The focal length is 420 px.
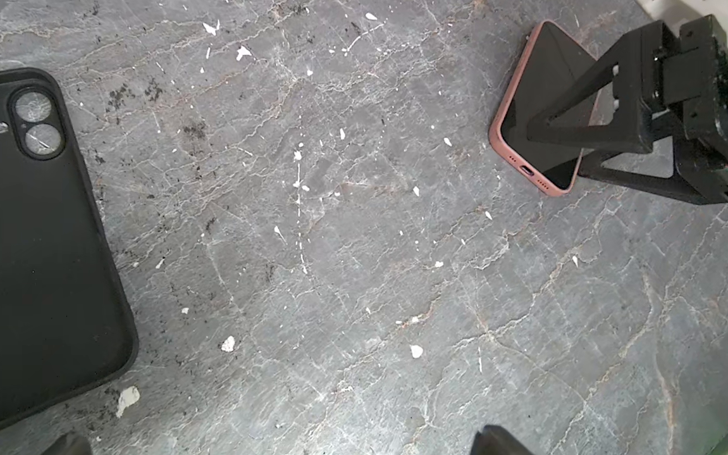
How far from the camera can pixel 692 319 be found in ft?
1.30

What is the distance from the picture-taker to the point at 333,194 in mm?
264

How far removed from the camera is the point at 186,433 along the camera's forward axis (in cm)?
18.9

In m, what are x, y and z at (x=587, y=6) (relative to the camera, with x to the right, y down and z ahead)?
(0.215, -0.206, 0.469)

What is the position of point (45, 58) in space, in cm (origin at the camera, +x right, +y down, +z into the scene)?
(-17.2, -8.6, 20.0)

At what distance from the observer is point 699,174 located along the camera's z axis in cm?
28.9

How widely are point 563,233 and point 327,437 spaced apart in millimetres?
232

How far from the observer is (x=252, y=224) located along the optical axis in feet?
0.77

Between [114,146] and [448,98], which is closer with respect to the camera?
[114,146]

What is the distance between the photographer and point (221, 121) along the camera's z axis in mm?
240

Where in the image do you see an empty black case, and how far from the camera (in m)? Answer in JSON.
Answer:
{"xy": [9, 247], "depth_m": 0.170}

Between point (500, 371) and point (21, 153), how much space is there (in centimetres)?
29.7

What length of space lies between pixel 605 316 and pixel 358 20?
10.66 inches

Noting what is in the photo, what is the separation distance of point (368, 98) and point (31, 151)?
20.8cm

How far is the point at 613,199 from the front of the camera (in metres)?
0.40

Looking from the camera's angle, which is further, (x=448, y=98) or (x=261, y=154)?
(x=448, y=98)

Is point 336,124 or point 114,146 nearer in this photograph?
point 114,146

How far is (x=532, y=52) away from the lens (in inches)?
15.28
